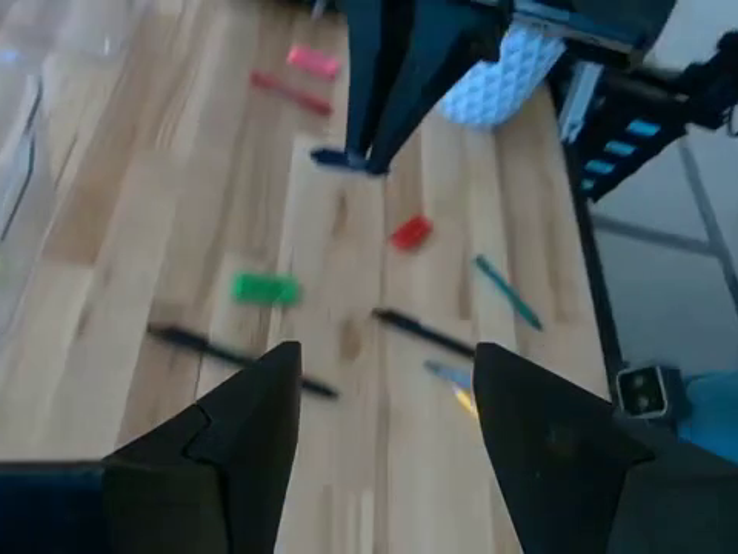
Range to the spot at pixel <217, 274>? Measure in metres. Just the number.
0.390

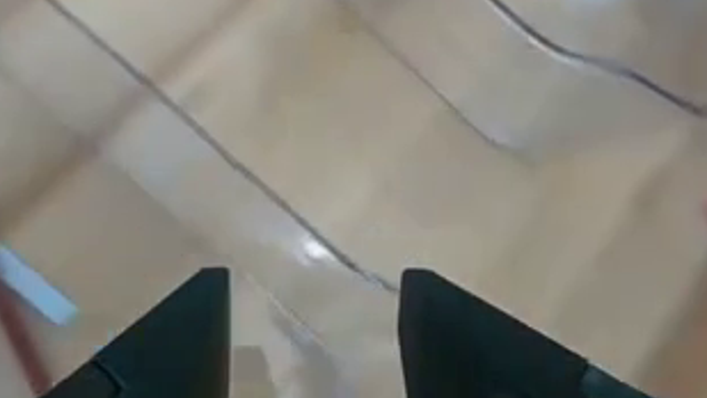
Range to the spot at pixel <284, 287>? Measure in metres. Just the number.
0.296

